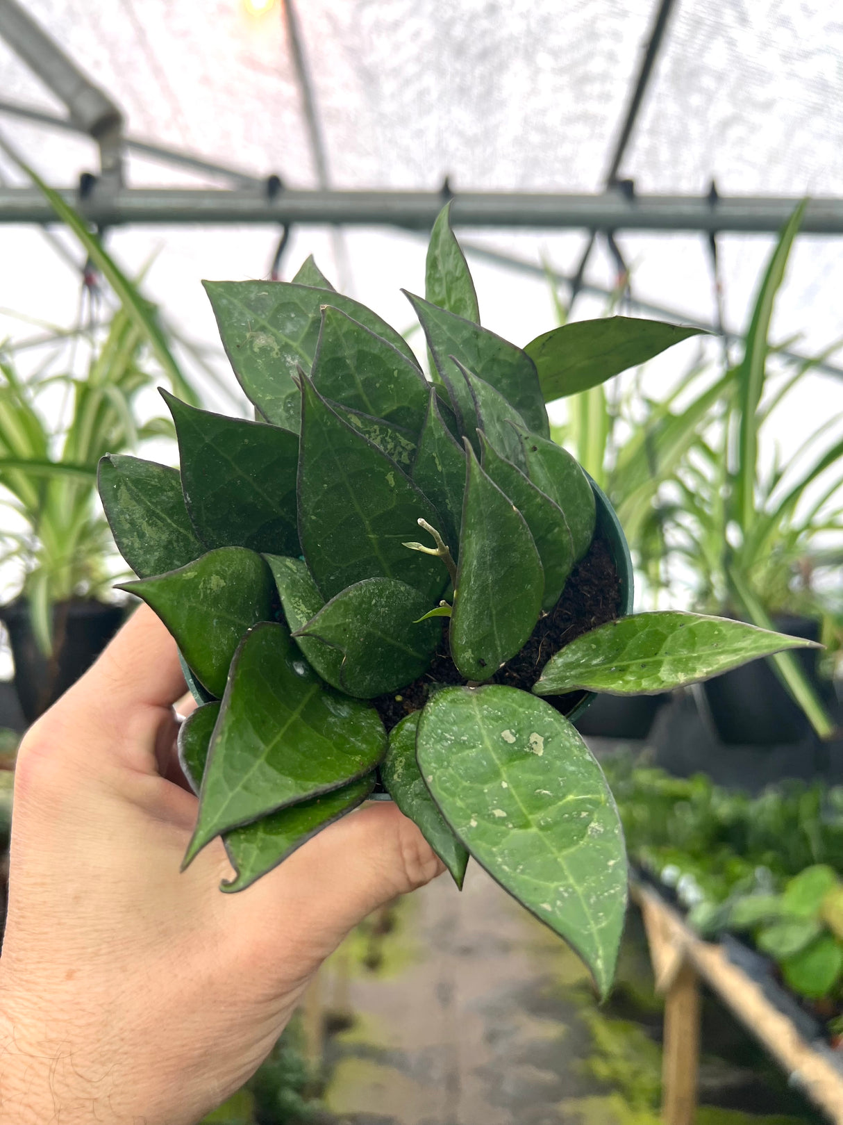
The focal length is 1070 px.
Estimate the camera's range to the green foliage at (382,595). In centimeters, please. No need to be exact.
23
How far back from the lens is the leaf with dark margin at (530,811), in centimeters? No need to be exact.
21
